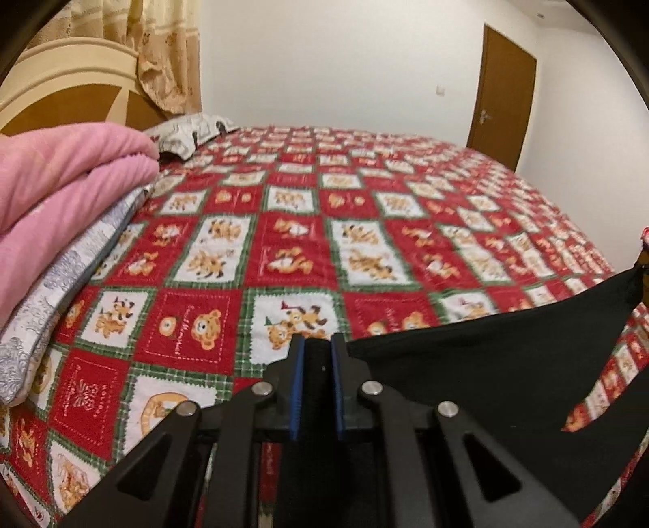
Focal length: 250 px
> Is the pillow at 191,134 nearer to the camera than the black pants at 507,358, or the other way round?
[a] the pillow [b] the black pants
b
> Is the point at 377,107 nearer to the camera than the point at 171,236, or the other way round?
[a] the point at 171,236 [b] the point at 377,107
a
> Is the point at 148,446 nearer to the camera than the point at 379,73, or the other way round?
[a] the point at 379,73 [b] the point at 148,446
b
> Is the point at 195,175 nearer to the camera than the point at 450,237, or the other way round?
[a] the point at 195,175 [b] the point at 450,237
b
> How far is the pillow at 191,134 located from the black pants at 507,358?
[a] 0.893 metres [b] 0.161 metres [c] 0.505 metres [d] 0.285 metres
a
